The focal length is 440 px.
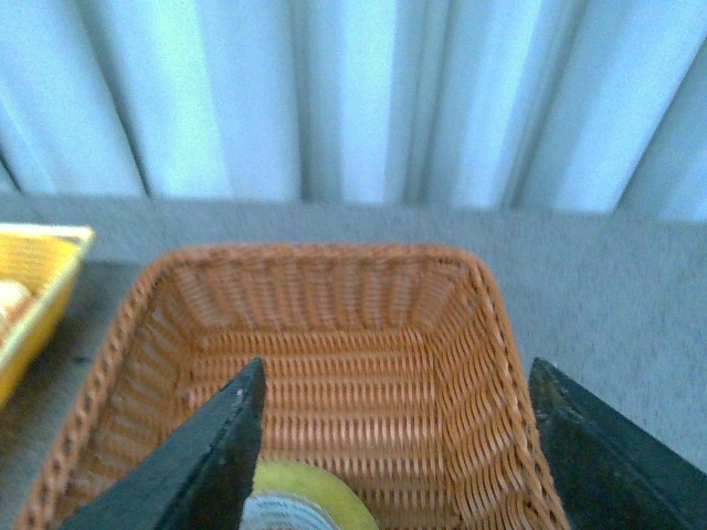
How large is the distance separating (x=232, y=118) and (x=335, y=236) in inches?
5.73

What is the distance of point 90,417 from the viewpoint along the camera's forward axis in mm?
223

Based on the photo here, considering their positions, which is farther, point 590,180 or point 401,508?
point 590,180

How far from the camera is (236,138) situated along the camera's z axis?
16.65 inches

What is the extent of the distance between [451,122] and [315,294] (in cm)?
23.2

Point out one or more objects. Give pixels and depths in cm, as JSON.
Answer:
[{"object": "tape", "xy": [305, 496], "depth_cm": 20.1}, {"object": "brown basket", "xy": [333, 309], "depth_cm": 33.1}]

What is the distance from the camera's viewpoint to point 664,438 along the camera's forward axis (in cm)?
28.7

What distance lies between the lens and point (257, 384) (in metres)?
0.091

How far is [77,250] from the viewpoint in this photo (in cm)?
31.8

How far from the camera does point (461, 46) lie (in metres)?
0.385

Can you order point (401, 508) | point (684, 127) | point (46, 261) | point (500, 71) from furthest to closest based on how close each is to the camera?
point (684, 127), point (500, 71), point (46, 261), point (401, 508)

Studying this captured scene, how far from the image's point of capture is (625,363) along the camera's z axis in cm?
32.9

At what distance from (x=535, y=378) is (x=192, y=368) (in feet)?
0.855

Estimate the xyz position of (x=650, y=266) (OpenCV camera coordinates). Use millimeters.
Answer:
(278, -4, 409)

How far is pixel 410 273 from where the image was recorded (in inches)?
12.62

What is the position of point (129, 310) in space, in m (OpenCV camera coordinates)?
(-0.141, 0.025, 0.275)

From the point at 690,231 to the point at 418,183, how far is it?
28.5cm

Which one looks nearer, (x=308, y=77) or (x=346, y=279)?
(x=346, y=279)
